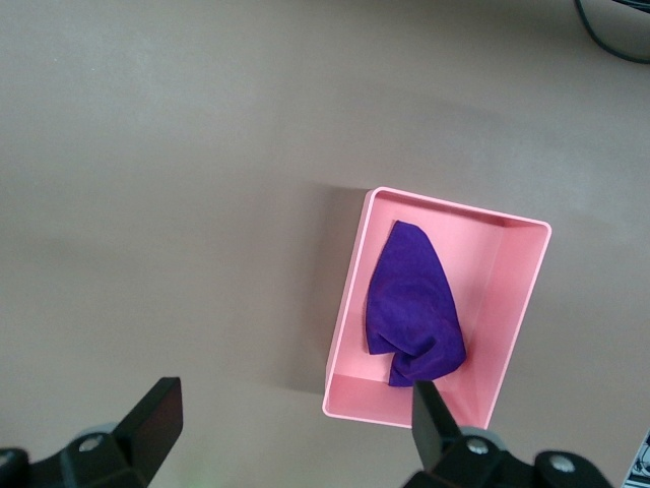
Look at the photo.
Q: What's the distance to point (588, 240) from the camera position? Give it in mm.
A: Depth: 612 mm.
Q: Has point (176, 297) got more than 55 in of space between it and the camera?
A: No.
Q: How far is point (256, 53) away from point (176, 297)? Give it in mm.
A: My estimate is 371 mm.
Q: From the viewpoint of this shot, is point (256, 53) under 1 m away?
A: Yes.
